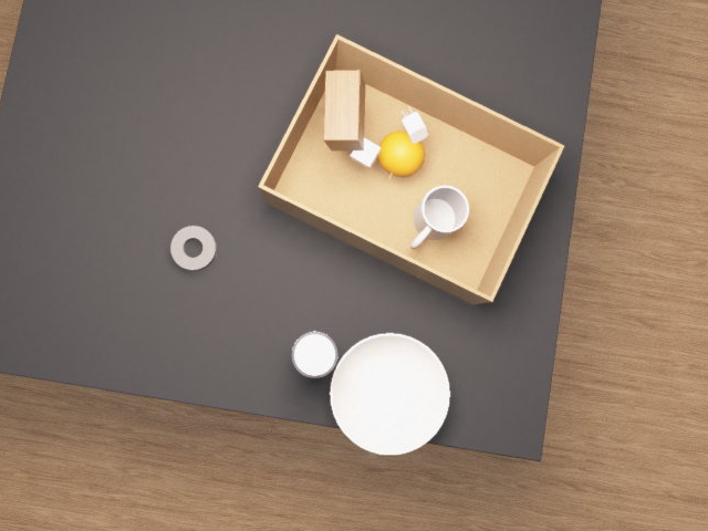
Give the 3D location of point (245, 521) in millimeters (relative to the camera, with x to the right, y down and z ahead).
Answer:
(-285, 669, 1714)

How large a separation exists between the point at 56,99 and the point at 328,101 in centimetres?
47.1

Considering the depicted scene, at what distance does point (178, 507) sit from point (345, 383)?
36.25 inches

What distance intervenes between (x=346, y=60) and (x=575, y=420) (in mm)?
1218

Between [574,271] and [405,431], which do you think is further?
[574,271]

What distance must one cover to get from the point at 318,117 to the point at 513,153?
1.081 ft

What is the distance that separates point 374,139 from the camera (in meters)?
1.09

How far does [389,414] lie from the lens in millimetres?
1051

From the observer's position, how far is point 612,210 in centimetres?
185.3

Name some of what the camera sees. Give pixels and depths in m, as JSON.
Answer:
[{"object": "charger", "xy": [414, 126], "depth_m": 0.995}, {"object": "bowl", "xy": [389, 394], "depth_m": 1.054}, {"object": "mug", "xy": [439, 214], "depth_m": 1.084}]

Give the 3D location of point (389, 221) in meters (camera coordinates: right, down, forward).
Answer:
(0.059, -0.072, 1.082)

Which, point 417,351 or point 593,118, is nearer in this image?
point 417,351

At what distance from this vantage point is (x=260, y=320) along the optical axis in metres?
1.06

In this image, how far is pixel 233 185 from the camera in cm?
107.7

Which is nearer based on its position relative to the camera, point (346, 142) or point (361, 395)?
point (346, 142)

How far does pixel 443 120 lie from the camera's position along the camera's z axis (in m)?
1.10

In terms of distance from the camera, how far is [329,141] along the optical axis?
945mm

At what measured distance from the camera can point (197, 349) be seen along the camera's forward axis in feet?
3.44
